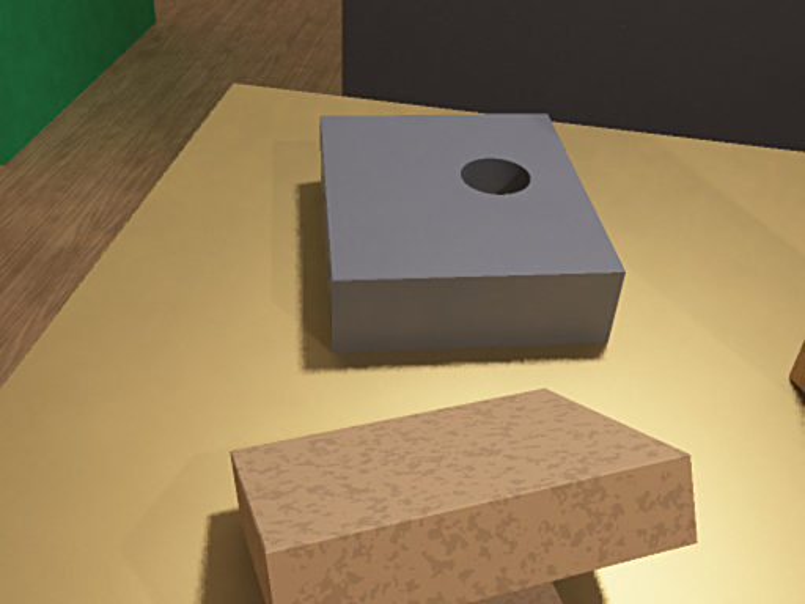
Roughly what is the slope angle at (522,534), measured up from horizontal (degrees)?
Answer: 58 deg
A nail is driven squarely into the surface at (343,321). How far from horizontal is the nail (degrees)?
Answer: 0 deg
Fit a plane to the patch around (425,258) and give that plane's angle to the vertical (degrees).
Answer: 90 deg
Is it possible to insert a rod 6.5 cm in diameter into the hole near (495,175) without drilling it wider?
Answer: no
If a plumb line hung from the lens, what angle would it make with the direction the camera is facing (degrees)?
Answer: 51 deg
